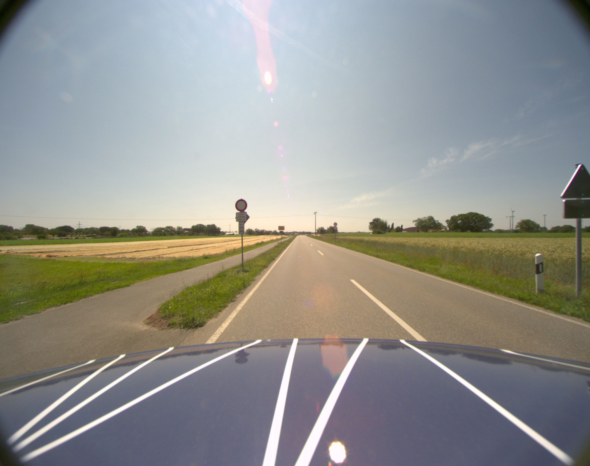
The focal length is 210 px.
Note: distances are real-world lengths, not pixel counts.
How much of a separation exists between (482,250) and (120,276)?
651 inches

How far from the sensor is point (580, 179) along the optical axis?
4.52m

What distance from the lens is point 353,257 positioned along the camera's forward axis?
14.1m

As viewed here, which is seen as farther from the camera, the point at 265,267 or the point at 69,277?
the point at 69,277

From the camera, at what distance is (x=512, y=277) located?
727cm

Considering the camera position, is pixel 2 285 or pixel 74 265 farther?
pixel 74 265

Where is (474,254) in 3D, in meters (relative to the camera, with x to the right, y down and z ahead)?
(8.02, 0.87, 9.32)

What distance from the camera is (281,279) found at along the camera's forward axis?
25.4 ft

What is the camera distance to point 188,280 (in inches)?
354

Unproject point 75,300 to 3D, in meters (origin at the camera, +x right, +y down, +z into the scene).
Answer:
(-6.49, 1.90, 6.10)

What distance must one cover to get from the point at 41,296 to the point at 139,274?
3701 mm

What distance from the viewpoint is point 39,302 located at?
610 centimetres

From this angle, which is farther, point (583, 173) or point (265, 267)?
point (265, 267)

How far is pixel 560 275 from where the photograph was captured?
20.7 ft

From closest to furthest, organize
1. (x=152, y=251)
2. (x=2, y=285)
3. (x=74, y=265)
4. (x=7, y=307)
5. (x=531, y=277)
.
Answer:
(x=7, y=307)
(x=531, y=277)
(x=2, y=285)
(x=74, y=265)
(x=152, y=251)

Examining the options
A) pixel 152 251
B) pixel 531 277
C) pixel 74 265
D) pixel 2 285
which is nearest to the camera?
pixel 531 277

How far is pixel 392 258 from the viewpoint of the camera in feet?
42.5

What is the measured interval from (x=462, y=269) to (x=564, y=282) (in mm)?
2627

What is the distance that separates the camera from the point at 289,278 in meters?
7.76

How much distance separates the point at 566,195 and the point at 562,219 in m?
0.53

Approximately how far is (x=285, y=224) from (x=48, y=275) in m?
24.7

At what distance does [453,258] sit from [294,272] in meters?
8.01

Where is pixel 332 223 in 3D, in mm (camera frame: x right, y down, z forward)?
(5888, -1946, 33280)
